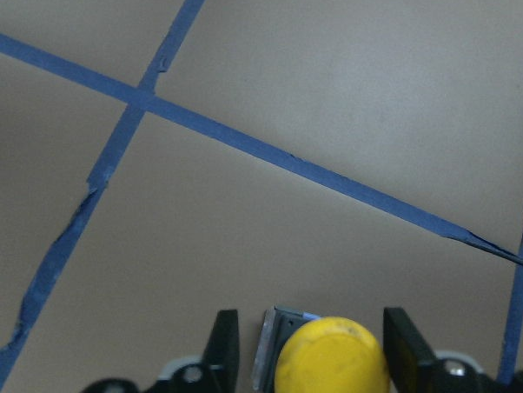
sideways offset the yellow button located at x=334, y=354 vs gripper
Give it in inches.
0.2 inches to the right.
